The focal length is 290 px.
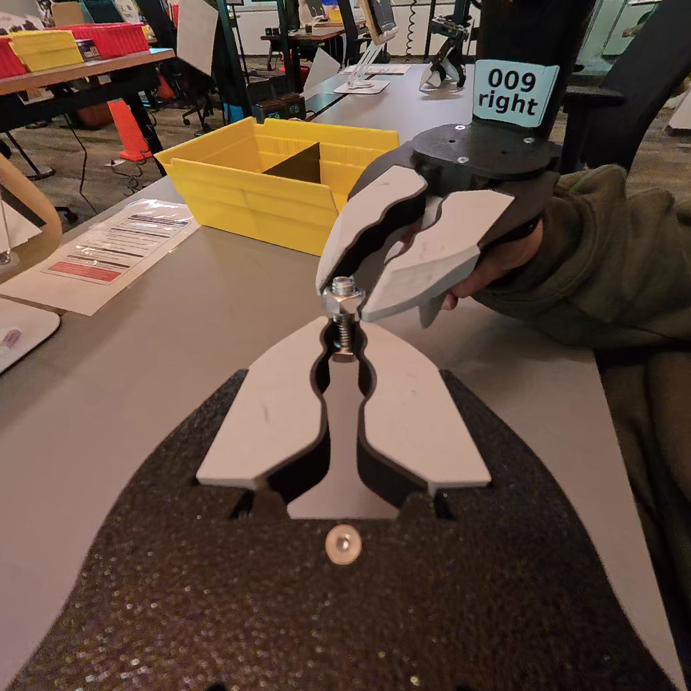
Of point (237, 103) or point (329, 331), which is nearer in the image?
point (329, 331)

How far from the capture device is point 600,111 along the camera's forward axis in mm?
852

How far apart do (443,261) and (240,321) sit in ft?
0.880

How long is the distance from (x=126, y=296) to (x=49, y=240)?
0.096 m

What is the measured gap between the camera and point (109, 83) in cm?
145.2

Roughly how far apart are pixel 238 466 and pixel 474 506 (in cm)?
5.1

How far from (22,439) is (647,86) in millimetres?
1414

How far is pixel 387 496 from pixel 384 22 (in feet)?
4.380

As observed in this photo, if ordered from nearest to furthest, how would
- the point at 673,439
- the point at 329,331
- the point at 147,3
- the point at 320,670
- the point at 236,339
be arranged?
the point at 320,670 < the point at 329,331 < the point at 673,439 < the point at 236,339 < the point at 147,3

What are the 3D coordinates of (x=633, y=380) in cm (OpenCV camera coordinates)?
(26.2, 3.2, 26.4)

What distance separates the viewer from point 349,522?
5.2 cm

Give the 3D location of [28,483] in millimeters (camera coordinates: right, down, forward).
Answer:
(-247, 107, 226)

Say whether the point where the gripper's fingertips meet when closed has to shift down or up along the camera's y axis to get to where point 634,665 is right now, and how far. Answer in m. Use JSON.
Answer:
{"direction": "down", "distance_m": 0.055}

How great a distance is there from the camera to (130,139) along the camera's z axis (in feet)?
8.766

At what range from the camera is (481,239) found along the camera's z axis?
0.399ft

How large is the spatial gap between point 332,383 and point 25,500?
0.813ft

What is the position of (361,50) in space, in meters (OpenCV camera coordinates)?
(0.219, -3.936, 3.873)

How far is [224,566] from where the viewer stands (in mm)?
46

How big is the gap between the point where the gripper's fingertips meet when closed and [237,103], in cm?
379.5

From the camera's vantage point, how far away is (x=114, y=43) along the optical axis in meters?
1.472

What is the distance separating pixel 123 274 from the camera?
398mm

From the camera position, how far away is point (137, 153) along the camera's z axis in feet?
8.972

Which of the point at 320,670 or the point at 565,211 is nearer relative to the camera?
the point at 320,670

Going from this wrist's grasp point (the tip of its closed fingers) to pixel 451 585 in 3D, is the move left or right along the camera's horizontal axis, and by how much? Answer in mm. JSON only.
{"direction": "right", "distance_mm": 17}

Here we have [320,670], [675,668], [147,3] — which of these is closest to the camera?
[320,670]

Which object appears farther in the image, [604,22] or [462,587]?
[604,22]

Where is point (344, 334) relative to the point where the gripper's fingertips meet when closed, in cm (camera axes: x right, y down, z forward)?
(0.0, 0.6, -1.9)
